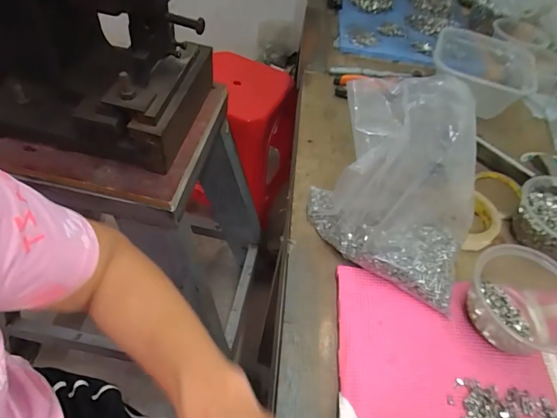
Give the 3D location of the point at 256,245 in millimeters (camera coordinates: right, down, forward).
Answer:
(-61, 103, 1096)

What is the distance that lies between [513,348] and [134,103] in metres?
0.53

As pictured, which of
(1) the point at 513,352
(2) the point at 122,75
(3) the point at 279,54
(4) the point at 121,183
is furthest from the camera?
(3) the point at 279,54

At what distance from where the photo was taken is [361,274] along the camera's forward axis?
0.45 meters

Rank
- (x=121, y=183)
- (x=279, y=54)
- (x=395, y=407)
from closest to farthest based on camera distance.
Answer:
1. (x=395, y=407)
2. (x=121, y=183)
3. (x=279, y=54)

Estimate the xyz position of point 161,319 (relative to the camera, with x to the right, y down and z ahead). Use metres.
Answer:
(-0.096, 0.090, 0.321)

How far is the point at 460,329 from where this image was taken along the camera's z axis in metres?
0.42

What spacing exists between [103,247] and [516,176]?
57.9 cm

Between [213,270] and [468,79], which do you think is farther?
[213,270]

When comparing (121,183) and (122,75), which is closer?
(122,75)

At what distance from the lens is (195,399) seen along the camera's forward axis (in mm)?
267

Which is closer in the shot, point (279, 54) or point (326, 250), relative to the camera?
point (326, 250)

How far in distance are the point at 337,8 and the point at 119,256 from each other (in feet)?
2.49

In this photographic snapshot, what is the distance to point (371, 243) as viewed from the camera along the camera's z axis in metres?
0.45

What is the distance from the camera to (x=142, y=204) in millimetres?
558

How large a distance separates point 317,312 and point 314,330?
0.070 ft

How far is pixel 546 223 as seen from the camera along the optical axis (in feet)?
1.59

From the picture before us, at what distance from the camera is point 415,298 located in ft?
1.41

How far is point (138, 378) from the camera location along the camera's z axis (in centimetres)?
91.2

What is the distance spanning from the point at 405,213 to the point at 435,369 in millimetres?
167

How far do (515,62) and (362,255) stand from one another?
1.720 ft

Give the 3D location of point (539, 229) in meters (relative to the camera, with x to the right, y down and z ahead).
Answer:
(0.322, 0.025, 0.485)

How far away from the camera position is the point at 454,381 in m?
0.39
